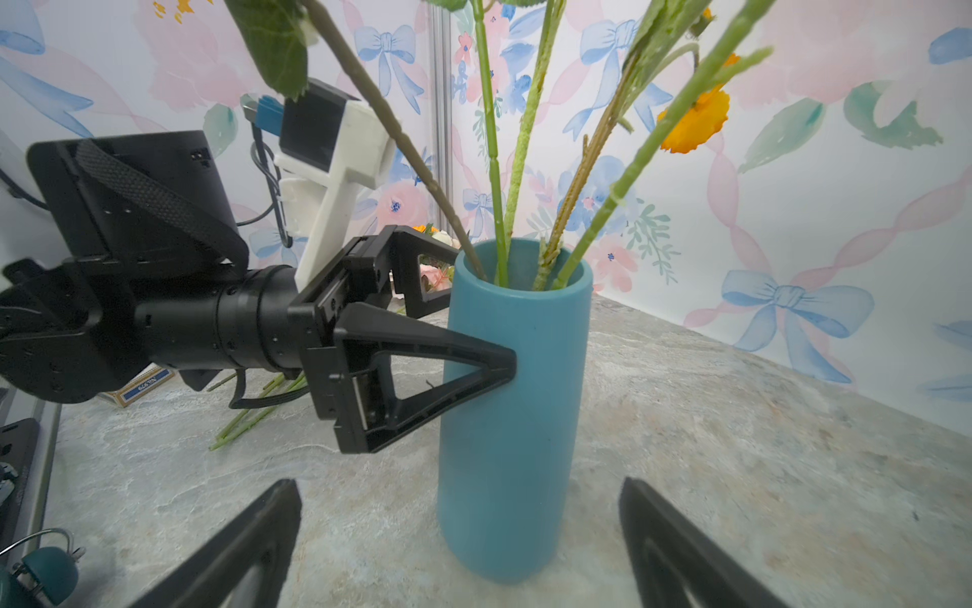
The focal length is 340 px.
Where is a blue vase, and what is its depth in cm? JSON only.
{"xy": [511, 431], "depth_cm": 18.0}
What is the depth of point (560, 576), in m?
0.249
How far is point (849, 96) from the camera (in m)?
0.368
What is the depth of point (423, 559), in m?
0.259
